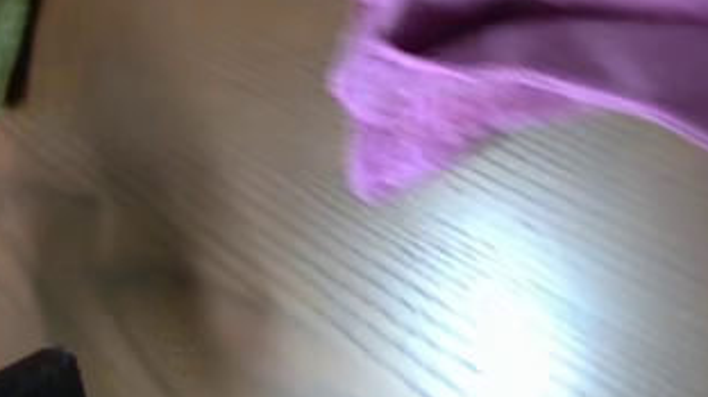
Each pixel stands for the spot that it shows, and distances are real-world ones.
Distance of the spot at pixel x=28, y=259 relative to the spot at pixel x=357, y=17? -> approx. 0.235 metres
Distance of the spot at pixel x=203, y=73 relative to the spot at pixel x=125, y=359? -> approx. 0.149 metres
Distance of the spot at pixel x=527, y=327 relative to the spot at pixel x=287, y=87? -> approx. 0.127 metres
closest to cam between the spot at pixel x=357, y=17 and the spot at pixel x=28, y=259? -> the spot at pixel x=357, y=17
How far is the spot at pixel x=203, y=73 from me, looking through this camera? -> approx. 0.309 metres
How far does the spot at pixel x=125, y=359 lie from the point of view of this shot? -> approx. 0.371 metres
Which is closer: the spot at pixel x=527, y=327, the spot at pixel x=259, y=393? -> the spot at pixel x=527, y=327
